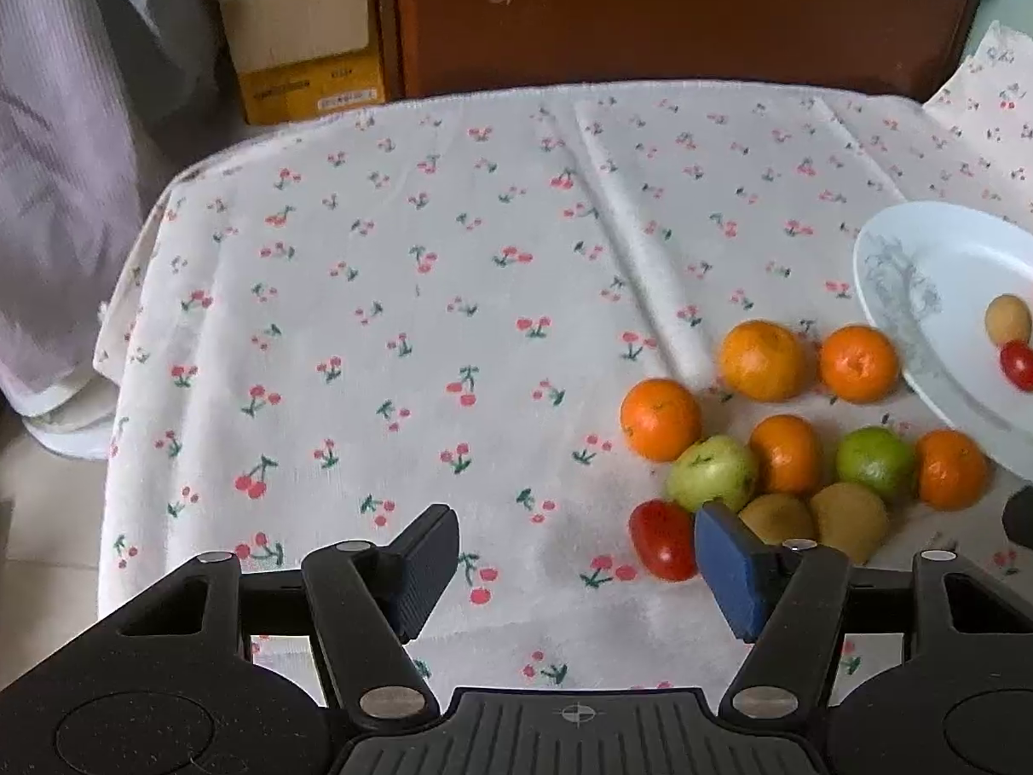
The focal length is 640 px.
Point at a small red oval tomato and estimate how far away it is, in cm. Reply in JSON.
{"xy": [662, 526], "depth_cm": 19.7}
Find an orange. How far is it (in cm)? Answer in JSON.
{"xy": [662, 419], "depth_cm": 21.5}
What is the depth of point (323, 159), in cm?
33.9
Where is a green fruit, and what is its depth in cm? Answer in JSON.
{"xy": [870, 457], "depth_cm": 21.0}
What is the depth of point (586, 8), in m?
0.36
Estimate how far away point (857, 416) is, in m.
0.25
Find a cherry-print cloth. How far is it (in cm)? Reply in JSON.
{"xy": [364, 318], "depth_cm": 26.6}
